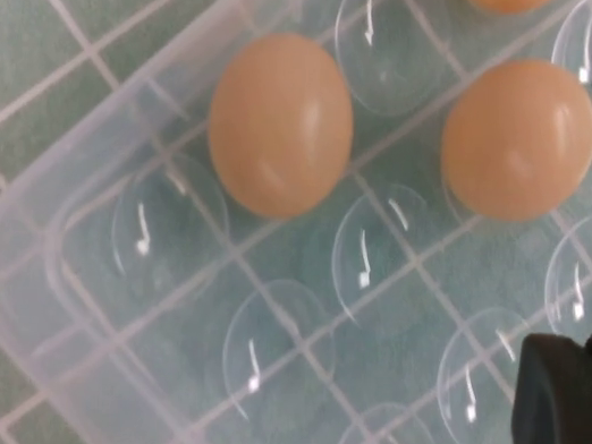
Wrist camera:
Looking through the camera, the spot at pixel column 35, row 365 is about 0.230 meters away.
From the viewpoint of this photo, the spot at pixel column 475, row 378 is 0.228 meters away.
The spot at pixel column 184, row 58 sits 0.227 meters from the camera.
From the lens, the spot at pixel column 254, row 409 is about 0.229 meters away.
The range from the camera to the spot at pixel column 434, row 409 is 0.228 meters.
